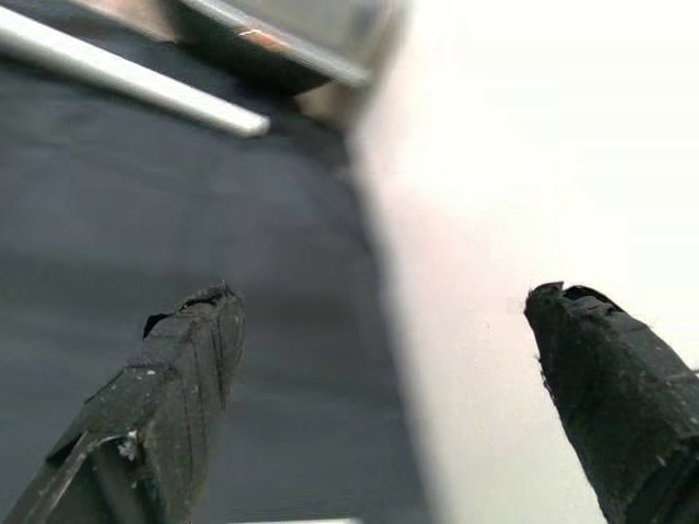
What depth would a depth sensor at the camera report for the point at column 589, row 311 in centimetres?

approx. 8 centimetres

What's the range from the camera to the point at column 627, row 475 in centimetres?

approx. 7 centimetres

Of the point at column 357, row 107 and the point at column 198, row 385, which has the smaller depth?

the point at column 198, row 385

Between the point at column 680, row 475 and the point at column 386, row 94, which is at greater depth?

the point at column 386, row 94

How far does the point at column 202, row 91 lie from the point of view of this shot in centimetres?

approx. 67 centimetres

